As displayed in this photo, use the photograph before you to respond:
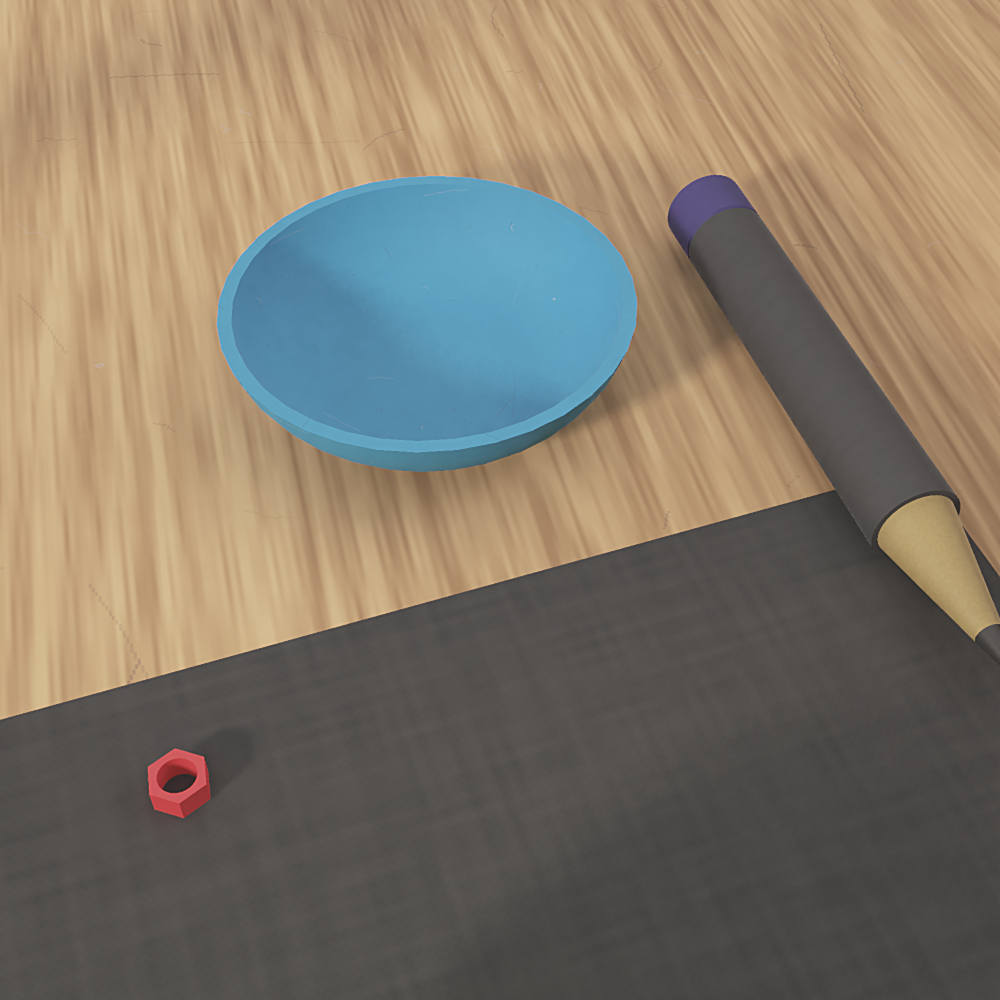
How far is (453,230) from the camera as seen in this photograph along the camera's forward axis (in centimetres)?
34.2

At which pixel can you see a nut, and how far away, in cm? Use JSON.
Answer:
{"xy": [174, 768], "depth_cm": 26.0}

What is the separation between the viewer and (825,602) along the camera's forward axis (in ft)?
0.939

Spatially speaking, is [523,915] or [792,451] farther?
[792,451]

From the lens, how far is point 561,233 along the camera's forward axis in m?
0.331

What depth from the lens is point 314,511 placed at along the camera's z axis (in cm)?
30.3

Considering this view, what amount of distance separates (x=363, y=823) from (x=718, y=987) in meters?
0.065

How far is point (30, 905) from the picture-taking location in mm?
246

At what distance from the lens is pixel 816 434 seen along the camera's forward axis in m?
0.300

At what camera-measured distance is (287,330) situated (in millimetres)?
326

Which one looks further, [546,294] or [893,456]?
[546,294]

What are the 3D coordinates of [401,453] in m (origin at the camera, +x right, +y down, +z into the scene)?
(-0.019, -0.009, 0.283)

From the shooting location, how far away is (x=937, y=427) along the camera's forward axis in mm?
318

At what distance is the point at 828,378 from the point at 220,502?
12.6cm

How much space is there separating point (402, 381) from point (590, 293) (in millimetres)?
45

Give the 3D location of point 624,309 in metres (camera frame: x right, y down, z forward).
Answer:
(0.026, -0.039, 0.308)

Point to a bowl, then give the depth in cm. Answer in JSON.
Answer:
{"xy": [427, 321], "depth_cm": 33.6}

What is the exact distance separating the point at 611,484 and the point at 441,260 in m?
0.072

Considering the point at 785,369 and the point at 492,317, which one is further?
the point at 492,317
